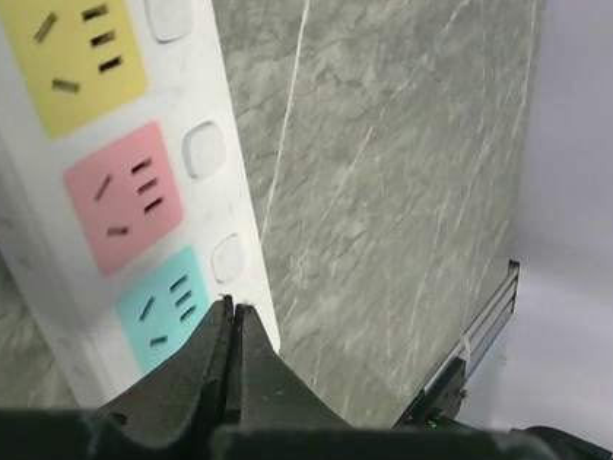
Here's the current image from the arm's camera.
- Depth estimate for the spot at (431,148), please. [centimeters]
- 40.9 centimeters
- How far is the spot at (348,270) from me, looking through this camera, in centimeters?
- 34.5 centimeters
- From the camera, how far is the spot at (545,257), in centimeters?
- 69.7 centimeters
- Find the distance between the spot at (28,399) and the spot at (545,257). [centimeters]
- 63.9 centimeters
